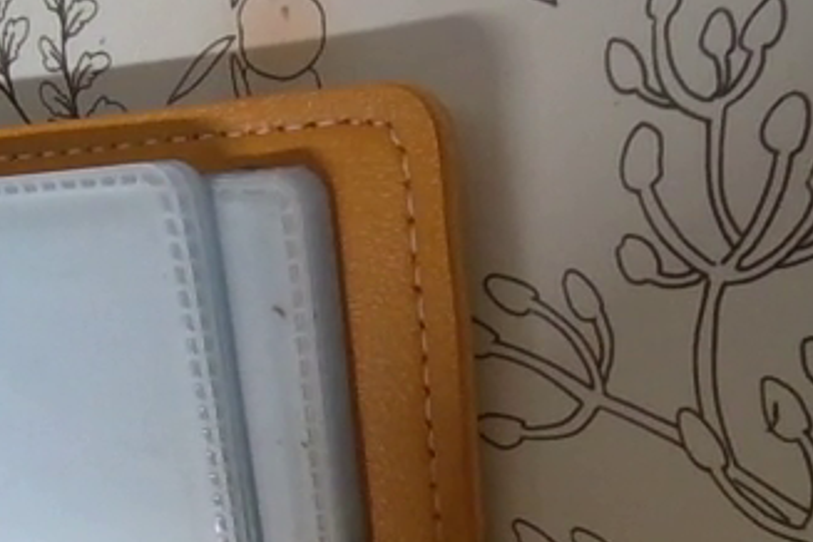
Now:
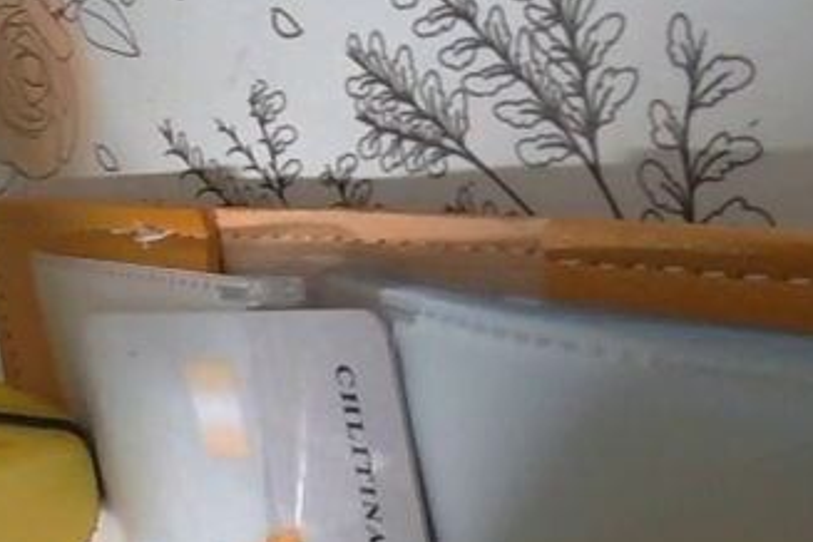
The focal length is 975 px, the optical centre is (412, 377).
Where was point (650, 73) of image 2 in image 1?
[35, 18]
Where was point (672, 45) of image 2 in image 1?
out of view
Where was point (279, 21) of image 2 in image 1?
out of view
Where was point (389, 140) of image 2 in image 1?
out of view
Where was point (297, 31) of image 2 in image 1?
out of view
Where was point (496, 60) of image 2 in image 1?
out of view
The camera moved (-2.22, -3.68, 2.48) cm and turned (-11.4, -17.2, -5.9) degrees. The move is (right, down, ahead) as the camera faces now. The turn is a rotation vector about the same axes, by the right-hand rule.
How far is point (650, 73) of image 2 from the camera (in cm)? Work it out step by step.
Match in image 1: (35, 18)
Lens distortion: small
Without the rotation = (35, 18) rotated by (11.4, 17.2, 5.9) degrees = (374, -216)
Parallax in y = -216 - 73 = -289 px
Pixels from centre = -216 - 377 = -593 px
Depth = (focal length * move down - pixels from centre * move ahead) / parallax = (975 * (-3.68) - (-593) * 2.48) / (-289) = (-3588 - (-1470.64)) / (-289) = -2117.36 / (-289) = 7.3 cm
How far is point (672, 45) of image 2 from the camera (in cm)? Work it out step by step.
Match in image 1: out of view, so can't triangulate
Depth: about 7.1 cm
